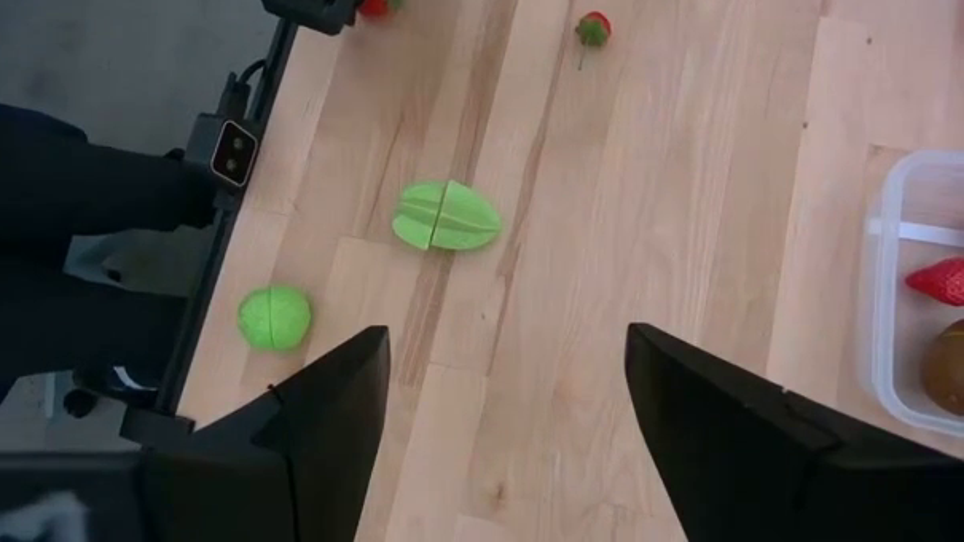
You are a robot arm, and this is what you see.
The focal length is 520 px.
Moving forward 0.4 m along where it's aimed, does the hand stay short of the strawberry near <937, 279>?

Nope

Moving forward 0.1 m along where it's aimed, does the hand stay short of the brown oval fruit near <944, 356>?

Yep

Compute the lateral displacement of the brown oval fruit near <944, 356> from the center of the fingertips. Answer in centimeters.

Right 29.3 cm

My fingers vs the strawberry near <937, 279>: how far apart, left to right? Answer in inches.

Right 12.1 in

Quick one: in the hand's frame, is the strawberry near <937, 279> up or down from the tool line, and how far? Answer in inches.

Down 3.0 in

